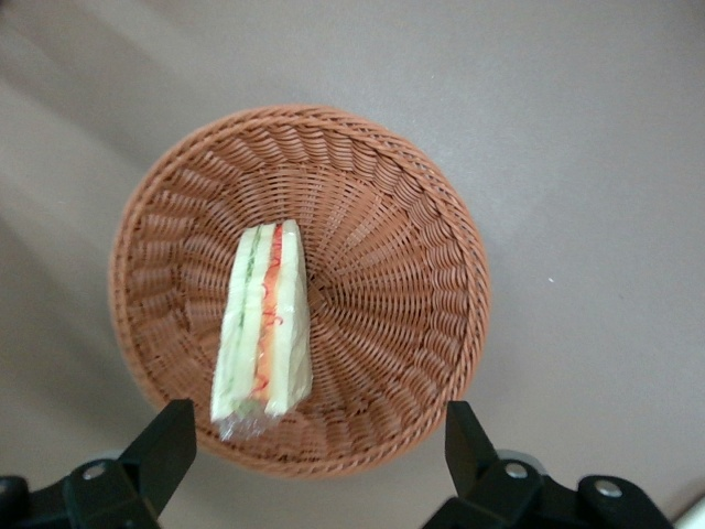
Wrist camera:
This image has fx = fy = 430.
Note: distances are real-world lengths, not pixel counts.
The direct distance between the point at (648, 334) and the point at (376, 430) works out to 25 cm.
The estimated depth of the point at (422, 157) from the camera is 30 cm.
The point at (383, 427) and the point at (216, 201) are 23 cm apart.
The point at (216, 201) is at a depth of 36 cm.
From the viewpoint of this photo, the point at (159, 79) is 35 cm away.
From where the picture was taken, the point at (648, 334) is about 37 cm away.
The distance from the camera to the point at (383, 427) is 35 cm.
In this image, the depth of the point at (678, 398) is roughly 37 cm.
